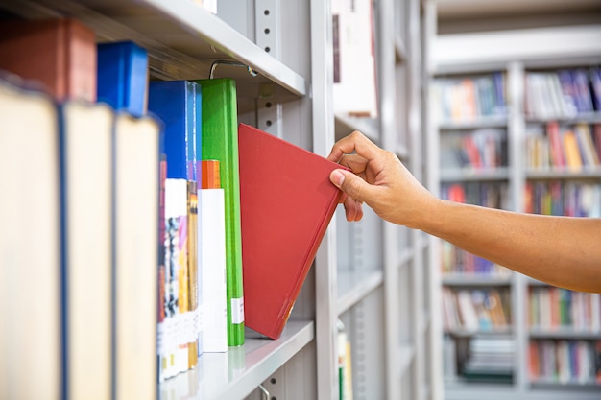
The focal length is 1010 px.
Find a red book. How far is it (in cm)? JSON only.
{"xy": [278, 223], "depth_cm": 115.5}
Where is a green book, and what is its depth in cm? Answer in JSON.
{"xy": [229, 182], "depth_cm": 110.0}
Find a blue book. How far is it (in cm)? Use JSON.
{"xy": [179, 125], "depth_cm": 102.4}
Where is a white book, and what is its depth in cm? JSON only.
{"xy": [212, 270], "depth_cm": 108.1}
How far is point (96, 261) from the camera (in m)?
0.76
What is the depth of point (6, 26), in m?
0.83
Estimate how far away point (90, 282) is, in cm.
75.9
